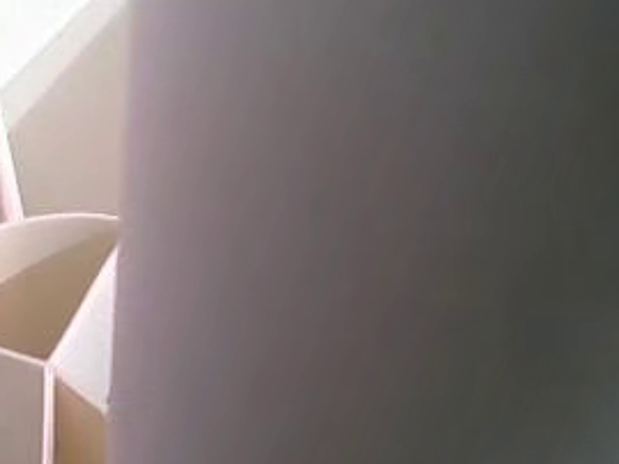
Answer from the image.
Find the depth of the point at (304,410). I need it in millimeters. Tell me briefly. The depth of the point at (304,410) is 53 mm.
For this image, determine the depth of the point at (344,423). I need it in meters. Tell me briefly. The estimated depth of the point at (344,423) from the camera is 0.053 m.
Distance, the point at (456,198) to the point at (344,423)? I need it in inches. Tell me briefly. A string stretched from the point at (456,198) to the point at (344,423) would measure 0.6 in.
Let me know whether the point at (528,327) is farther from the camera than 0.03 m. yes
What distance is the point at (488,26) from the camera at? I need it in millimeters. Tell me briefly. The camera sees the point at (488,26) at a depth of 43 mm.
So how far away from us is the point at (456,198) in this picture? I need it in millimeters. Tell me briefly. The depth of the point at (456,198) is 47 mm.
